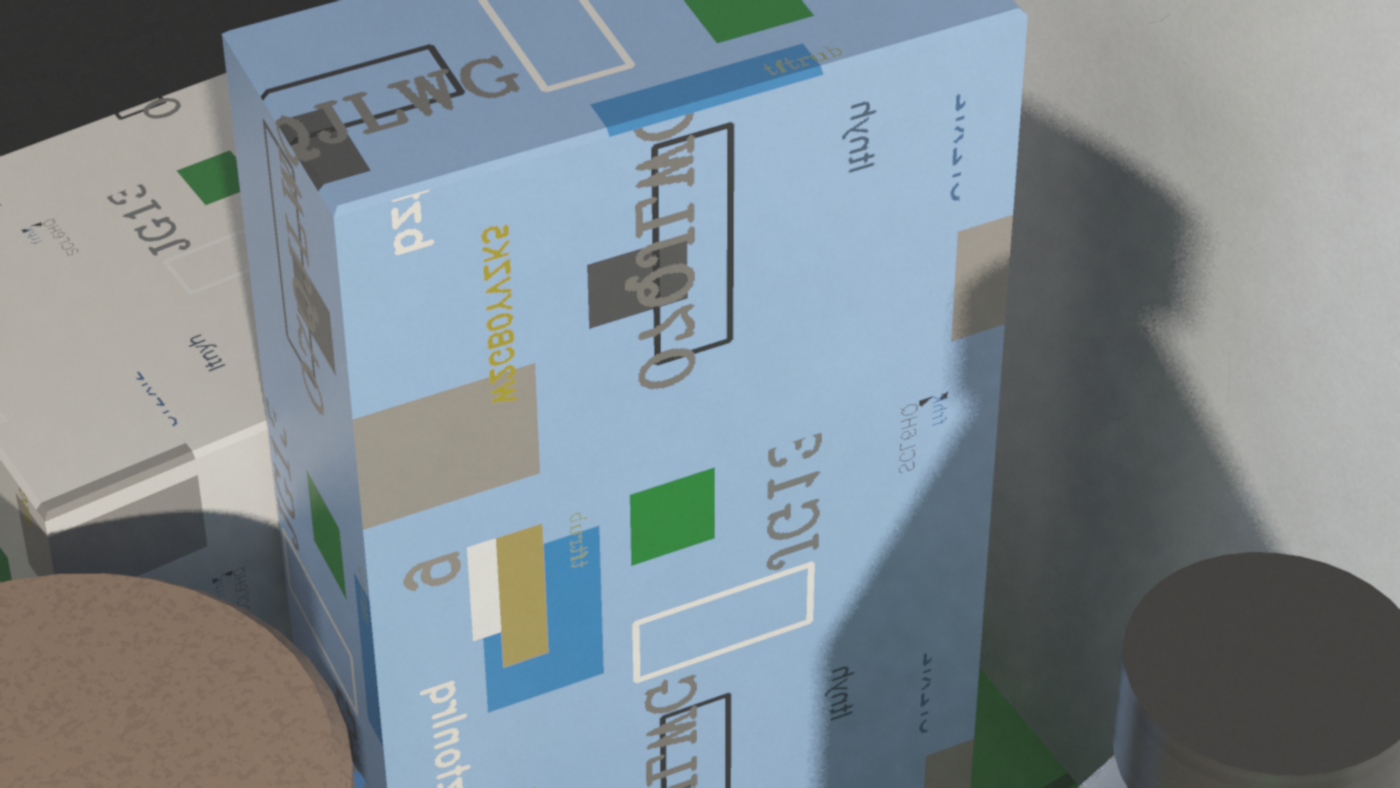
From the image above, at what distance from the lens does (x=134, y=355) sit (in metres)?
0.477

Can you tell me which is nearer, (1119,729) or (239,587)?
(1119,729)

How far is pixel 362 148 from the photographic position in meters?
0.405

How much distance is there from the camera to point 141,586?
44.1cm

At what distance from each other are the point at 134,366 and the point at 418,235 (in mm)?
84

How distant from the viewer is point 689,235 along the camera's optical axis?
1.388ft

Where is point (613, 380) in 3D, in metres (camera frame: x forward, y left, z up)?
(0.433, 0.010, 0.002)

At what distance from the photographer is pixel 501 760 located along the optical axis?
0.469 m

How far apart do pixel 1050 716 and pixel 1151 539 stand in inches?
2.39

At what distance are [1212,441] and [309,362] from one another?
132 millimetres

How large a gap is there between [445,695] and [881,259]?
0.080 meters

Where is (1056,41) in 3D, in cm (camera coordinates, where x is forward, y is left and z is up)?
(49.2, -4.9, 4.9)

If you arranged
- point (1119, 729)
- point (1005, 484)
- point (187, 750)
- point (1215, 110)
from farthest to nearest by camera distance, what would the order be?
1. point (1005, 484)
2. point (1215, 110)
3. point (187, 750)
4. point (1119, 729)

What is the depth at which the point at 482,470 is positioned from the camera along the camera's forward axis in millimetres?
433

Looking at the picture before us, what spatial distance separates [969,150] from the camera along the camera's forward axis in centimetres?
43.5

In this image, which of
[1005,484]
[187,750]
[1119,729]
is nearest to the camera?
[1119,729]

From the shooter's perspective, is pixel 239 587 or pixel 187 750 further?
pixel 239 587

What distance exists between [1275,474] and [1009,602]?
0.316ft

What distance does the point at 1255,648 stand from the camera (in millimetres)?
352

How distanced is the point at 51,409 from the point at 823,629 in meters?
0.107

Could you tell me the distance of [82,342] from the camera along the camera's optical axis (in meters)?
0.478

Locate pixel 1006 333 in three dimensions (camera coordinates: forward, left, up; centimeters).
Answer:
(53.6, -4.6, 0.9)
